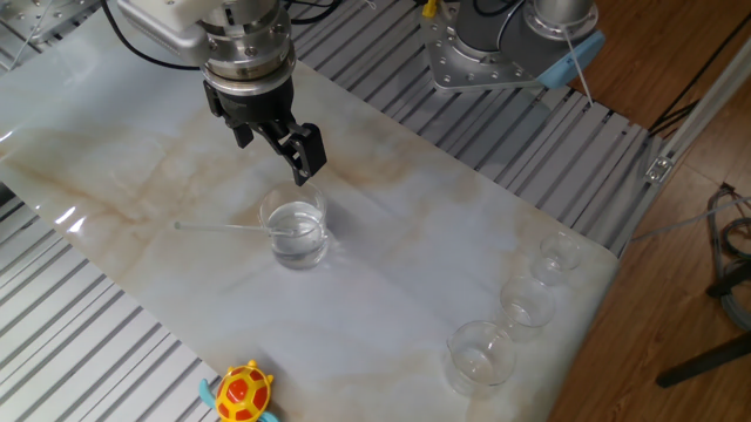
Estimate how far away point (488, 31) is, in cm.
93.4
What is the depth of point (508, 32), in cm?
90.3
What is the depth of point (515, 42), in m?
0.901
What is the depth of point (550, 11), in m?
0.801
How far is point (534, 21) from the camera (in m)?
0.839
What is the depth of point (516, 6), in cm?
89.1
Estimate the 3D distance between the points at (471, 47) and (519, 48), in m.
0.120
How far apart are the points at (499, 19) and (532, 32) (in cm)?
8.1
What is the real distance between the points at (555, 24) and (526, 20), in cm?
5.5
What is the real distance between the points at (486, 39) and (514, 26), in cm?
7.4
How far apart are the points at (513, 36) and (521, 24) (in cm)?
2.5
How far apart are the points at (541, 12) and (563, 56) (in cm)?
8.2
